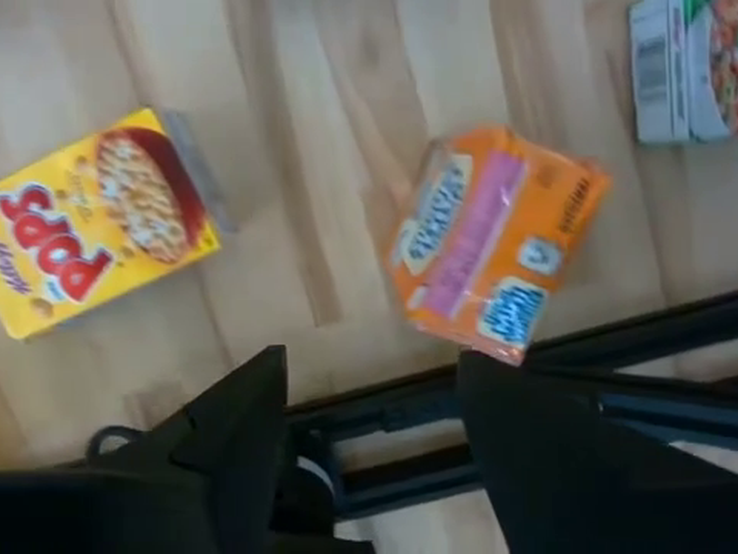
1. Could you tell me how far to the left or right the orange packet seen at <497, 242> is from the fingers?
Probably 4.2 cm to the right.
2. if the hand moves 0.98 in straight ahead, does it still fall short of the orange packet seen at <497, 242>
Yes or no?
yes
